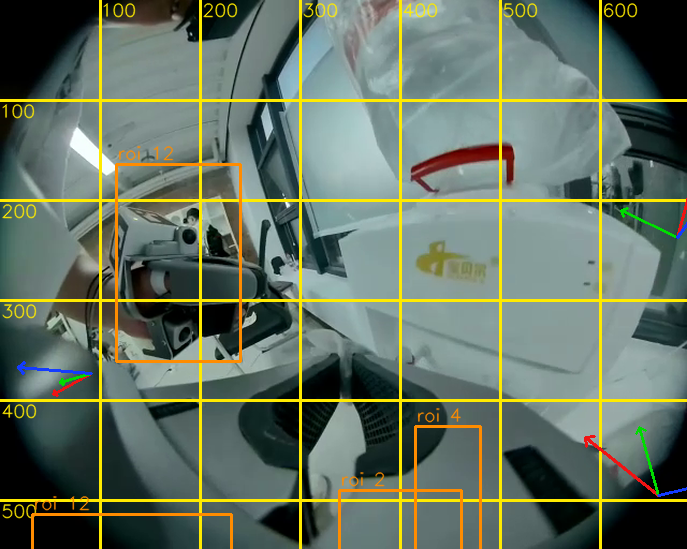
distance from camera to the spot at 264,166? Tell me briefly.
Depth: 5.8 feet.
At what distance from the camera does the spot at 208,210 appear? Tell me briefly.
7.1 feet or so.
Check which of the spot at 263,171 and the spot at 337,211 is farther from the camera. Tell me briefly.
The spot at 263,171, I'd say.
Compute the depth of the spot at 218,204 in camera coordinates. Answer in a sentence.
The depth is 7.4 feet.
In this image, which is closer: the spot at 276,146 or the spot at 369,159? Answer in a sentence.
The closer one is the spot at 369,159.
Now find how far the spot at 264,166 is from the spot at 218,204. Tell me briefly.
Around 4.1 feet, point to point.
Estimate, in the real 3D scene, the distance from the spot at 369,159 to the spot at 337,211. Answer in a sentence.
The distance is about 1.6 feet.
